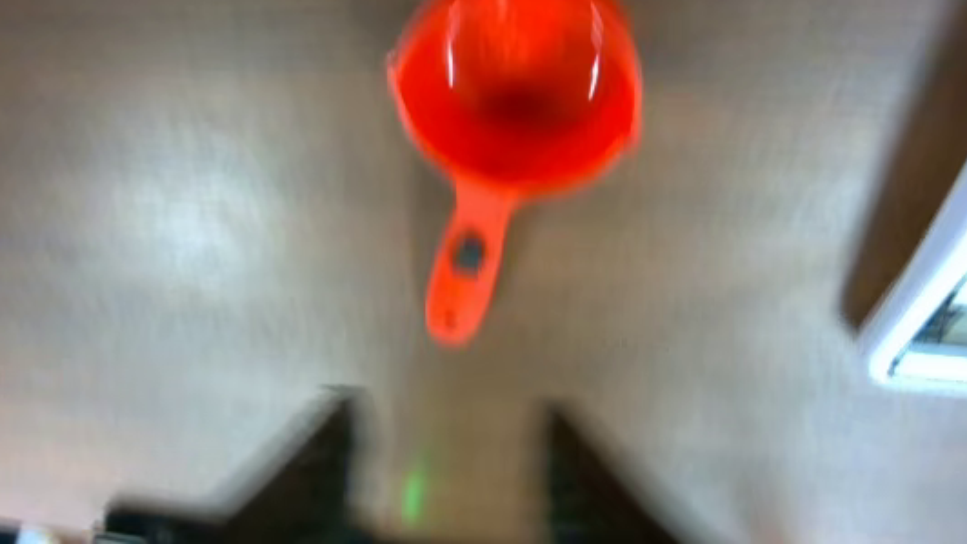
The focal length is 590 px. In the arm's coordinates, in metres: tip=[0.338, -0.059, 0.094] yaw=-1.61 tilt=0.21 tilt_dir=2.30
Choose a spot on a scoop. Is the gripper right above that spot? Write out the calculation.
Scoop: at (515, 71)
Where the gripper would land: (505, 174)
Offset right in the picture ~ -0.001 m
Offset up in the picture ~ 0.021 m
Picture right, in the arm's axes = (cos(yaw), sin(yaw)) = (cos(-1.61), sin(-1.61)) = (-0.039, -0.999)
Picture up, in the arm's axes = (-sin(yaw), cos(yaw)) = (0.999, -0.039)
Move = offset right * picture right + offset up * picture up = -0.001 * (-0.039, -0.999) + 0.021 * (0.999, -0.039) = (0.021, 0.000) m
New position = tip + move = (0.338, -0.059) + (0.021, 0.000) = (0.359, -0.059) m
Length of the move = sqrt(0.021**2 + 0.000**2) = 0.021 m
Lined up (within 0.02 m)? 0.021 >= 0.02, so no
